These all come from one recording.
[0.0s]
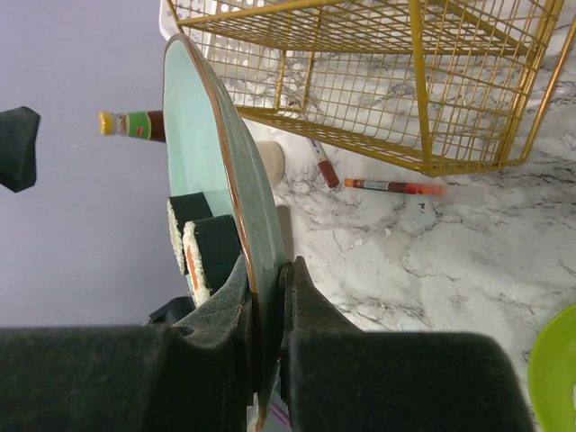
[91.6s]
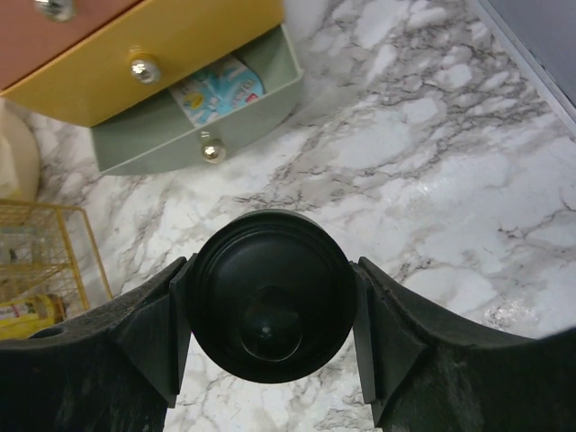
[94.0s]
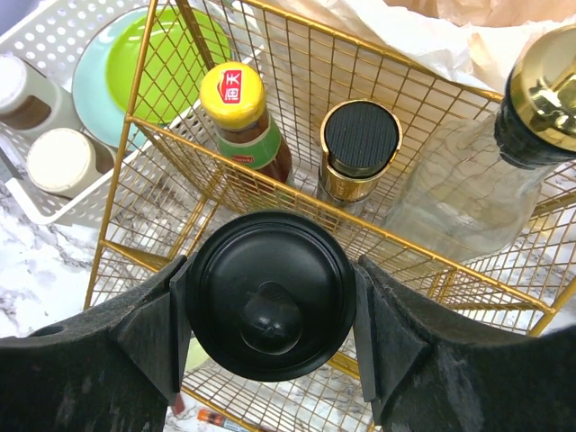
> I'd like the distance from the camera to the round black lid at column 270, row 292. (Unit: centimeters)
11.7 cm
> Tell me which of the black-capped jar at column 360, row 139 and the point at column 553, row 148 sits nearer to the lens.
the point at column 553, row 148
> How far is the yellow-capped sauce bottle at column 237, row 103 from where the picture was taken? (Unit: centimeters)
17.3 cm
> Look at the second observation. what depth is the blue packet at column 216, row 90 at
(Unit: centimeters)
36.0 cm
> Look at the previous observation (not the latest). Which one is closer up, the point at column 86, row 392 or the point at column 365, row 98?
the point at column 86, row 392
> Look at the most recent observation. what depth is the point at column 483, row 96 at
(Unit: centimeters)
15.8 cm
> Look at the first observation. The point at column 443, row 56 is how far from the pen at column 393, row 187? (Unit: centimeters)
11.4 cm
